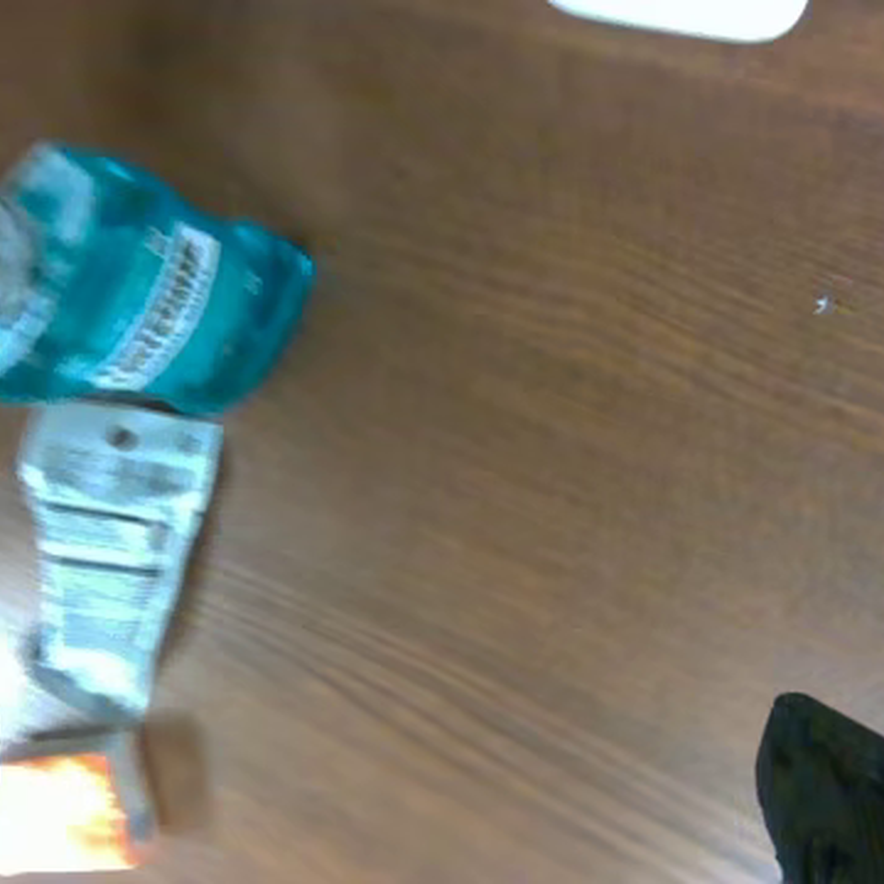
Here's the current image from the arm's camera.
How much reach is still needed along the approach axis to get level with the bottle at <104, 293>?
~14.2 centimeters
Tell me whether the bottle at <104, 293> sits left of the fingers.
Yep
